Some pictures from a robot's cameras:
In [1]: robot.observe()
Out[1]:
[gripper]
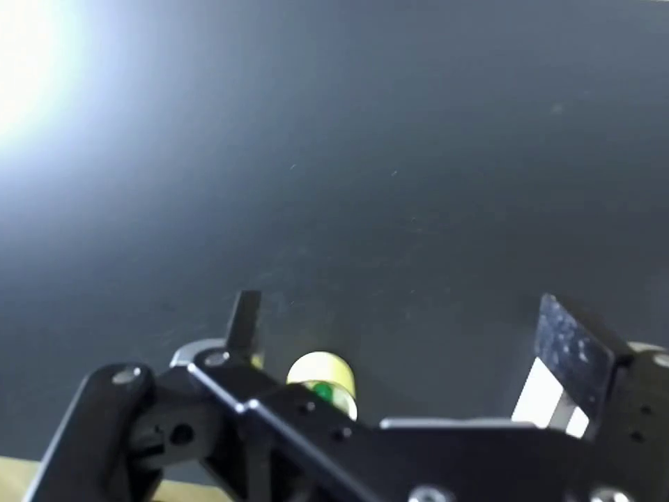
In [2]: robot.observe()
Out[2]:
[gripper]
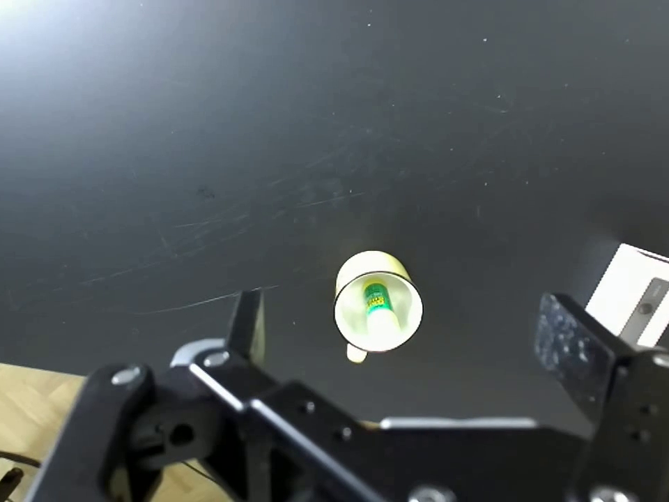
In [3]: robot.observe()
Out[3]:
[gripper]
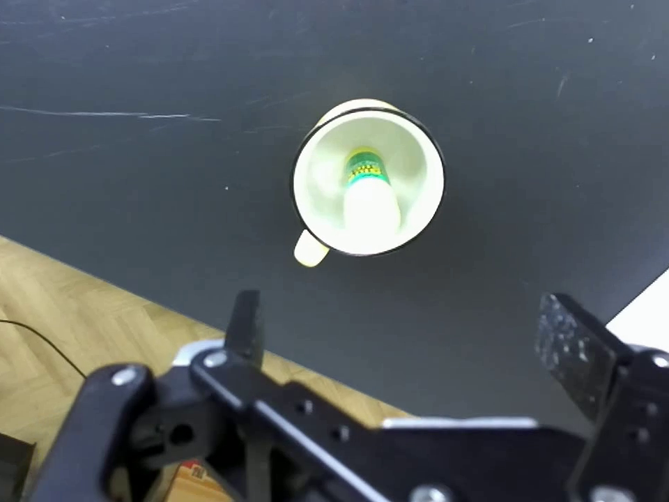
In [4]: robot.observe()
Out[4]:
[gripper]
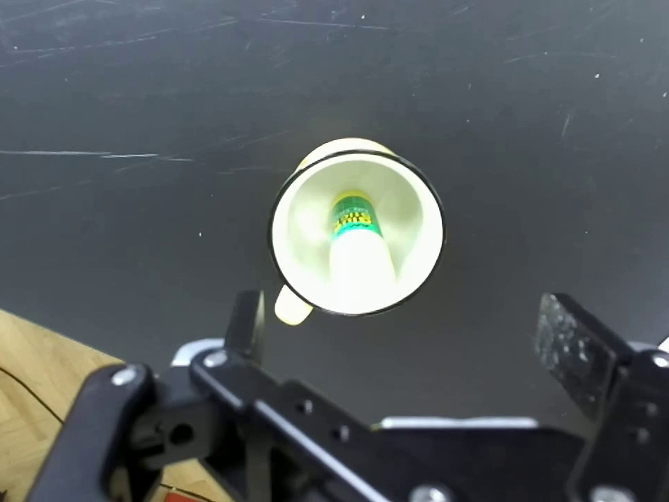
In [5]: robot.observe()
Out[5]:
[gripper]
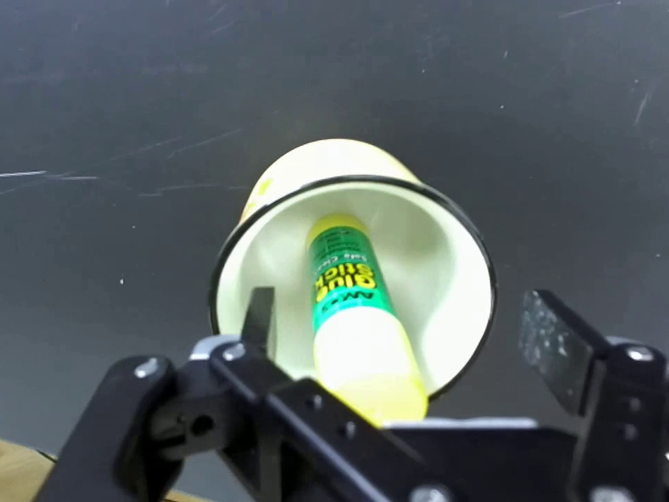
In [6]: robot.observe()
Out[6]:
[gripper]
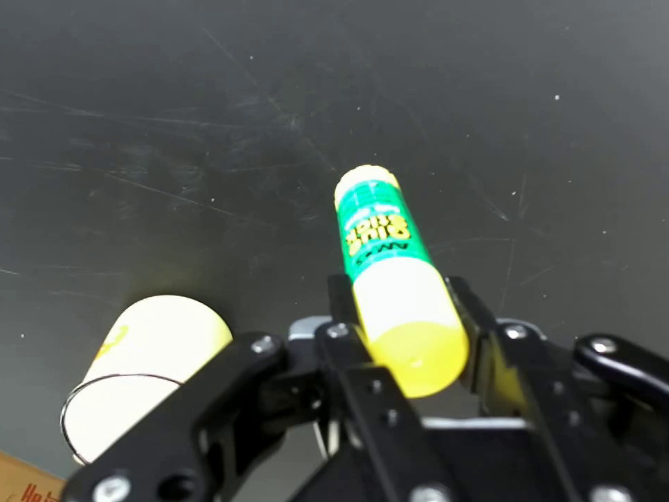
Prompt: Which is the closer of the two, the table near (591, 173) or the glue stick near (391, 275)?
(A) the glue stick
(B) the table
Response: A

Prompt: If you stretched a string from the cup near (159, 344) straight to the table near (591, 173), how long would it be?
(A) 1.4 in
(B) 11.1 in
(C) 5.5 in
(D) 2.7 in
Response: B

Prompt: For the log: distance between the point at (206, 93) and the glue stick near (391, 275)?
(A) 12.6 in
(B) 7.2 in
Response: B

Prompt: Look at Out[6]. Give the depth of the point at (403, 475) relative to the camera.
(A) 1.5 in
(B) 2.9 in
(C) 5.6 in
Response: B

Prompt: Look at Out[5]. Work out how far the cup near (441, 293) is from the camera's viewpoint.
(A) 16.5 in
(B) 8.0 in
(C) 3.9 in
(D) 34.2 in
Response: B

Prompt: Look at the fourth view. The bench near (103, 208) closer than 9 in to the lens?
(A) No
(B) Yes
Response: A

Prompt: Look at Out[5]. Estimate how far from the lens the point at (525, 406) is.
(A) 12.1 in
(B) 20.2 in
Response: A

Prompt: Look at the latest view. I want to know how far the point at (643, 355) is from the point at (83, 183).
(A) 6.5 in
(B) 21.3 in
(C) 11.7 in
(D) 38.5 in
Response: C

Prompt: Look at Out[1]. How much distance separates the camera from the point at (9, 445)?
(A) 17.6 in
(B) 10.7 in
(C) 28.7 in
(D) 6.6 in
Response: C

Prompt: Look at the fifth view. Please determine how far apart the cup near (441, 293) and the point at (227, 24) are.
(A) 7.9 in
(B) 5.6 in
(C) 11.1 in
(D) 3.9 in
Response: B

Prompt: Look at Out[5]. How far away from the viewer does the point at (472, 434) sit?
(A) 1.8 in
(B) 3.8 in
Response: B

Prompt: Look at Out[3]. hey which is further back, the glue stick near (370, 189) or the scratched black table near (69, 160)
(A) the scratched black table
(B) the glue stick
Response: A

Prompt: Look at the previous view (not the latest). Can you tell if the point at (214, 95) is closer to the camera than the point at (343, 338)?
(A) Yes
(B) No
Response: B

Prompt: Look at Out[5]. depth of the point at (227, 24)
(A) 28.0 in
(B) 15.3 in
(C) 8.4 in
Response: C

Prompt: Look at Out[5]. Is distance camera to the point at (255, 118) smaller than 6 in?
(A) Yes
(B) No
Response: B

